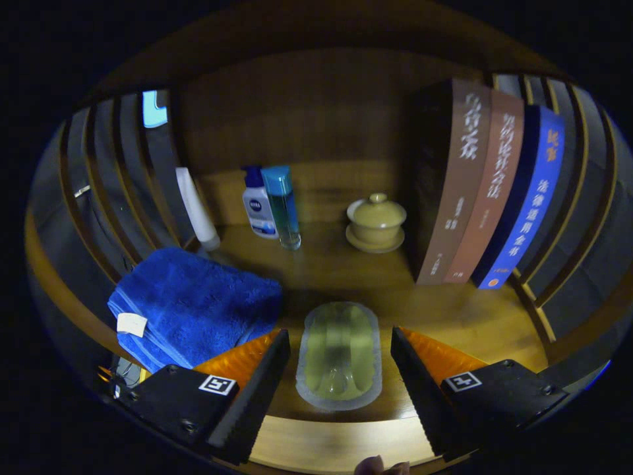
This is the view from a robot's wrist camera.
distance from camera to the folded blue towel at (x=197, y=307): 17.6 centimetres.
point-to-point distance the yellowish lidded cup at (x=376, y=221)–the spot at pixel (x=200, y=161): 32.6 centimetres.
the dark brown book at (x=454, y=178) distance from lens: 15.0 centimetres.
